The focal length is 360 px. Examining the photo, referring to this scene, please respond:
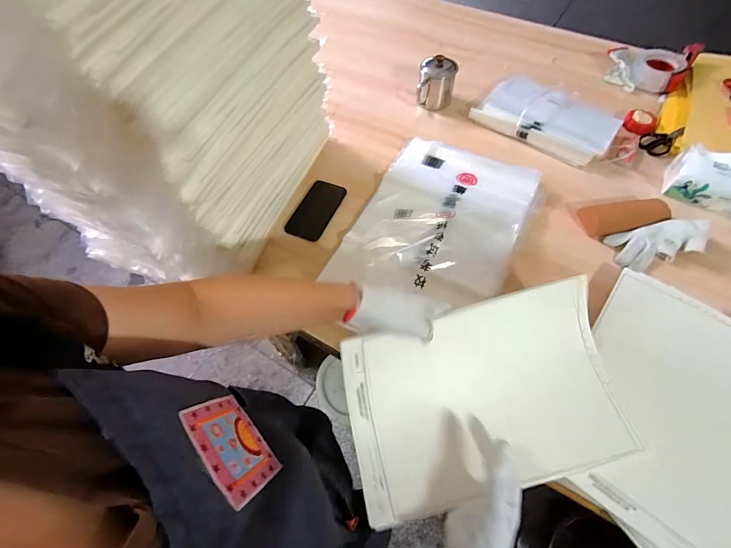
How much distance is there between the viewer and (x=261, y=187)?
614mm

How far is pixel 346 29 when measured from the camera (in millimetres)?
1131

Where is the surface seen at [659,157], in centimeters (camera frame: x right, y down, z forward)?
(65.2, -25.8, 79.5)

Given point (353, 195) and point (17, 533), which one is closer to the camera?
point (17, 533)

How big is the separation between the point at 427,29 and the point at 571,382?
1071mm

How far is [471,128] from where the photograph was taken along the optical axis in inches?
33.73

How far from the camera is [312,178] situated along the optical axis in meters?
0.79

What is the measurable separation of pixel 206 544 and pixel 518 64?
47.14 inches

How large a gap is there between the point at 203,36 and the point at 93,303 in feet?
1.03

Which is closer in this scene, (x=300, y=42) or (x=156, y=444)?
(x=156, y=444)

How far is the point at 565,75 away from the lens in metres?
0.96

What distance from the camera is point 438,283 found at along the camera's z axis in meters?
0.61

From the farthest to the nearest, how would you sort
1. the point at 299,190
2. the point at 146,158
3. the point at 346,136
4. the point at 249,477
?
the point at 346,136 → the point at 299,190 → the point at 146,158 → the point at 249,477

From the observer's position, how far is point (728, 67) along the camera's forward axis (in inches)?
34.26

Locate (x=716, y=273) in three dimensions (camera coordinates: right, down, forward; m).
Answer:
(0.627, -0.001, 0.639)

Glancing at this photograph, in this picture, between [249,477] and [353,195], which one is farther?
[353,195]

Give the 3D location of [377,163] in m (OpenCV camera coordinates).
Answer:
(0.027, -0.253, 0.820)

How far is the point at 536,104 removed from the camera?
0.82 metres

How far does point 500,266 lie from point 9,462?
629 millimetres

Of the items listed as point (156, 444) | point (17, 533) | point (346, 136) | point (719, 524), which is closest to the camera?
point (17, 533)

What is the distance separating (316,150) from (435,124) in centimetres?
31.4

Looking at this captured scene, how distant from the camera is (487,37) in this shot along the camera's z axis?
3.410 ft

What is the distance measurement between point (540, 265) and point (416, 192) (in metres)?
0.28
